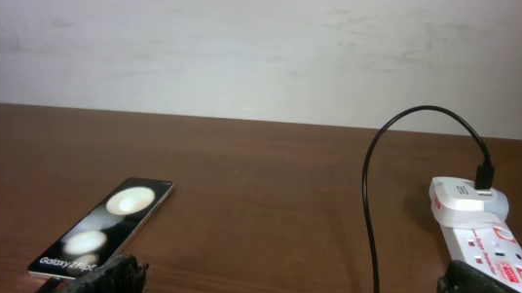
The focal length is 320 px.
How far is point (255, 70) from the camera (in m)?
0.59
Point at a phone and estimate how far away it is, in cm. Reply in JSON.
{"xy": [96, 238], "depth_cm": 33.6}
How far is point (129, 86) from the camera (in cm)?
64.5
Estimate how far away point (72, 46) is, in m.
0.62
